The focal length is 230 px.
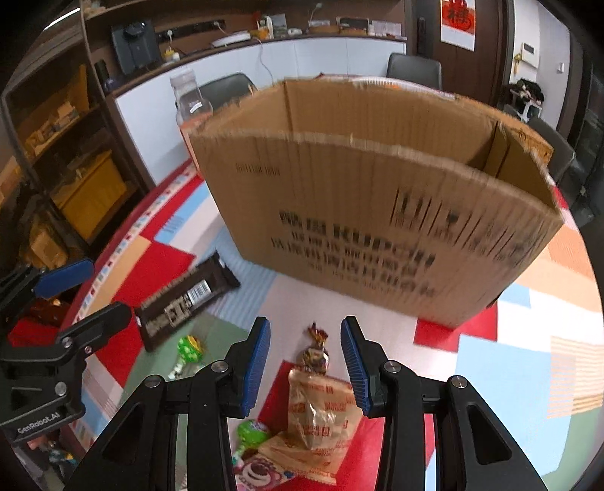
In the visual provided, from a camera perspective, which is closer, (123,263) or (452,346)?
(452,346)

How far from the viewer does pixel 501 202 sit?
73mm

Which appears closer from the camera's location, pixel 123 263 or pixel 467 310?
pixel 467 310

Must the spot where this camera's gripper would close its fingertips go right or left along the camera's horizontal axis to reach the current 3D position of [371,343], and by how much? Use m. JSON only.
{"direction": "right", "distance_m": 0.027}

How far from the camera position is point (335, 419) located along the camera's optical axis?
13.0cm

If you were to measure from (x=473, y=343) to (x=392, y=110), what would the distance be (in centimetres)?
23.6

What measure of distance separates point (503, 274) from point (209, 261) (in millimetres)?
261

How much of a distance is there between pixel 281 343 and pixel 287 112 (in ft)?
0.796

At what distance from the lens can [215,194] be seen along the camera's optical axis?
0.549 ft

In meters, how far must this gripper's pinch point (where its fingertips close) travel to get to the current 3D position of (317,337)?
0.059

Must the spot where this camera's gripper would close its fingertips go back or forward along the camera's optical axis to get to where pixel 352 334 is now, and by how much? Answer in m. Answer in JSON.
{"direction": "back", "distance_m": 0.028}

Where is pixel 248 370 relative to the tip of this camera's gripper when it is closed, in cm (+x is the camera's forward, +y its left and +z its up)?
(-5.3, 2.2, -0.4)

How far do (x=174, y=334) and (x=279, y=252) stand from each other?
0.457 feet

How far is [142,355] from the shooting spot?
19.1 centimetres

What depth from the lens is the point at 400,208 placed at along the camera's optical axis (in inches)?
4.19

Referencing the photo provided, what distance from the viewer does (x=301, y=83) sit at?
7.58 inches

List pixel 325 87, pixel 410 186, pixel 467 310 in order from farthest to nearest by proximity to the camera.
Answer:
pixel 325 87, pixel 467 310, pixel 410 186

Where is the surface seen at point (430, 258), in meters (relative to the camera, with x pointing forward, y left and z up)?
(0.123, -0.074, 0.001)

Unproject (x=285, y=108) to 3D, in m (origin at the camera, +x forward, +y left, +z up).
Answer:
(0.219, 0.022, 0.169)

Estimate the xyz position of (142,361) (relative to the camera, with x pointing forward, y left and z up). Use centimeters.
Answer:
(18.7, 17.4, -10.8)

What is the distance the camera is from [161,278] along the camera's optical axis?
24.8cm

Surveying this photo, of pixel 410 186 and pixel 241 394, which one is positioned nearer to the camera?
pixel 241 394

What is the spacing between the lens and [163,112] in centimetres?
70.2

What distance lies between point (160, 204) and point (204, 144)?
0.274 meters

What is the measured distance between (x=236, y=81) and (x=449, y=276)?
0.999 metres

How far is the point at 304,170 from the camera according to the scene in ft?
0.376

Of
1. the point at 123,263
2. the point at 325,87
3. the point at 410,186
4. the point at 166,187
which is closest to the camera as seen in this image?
the point at 410,186
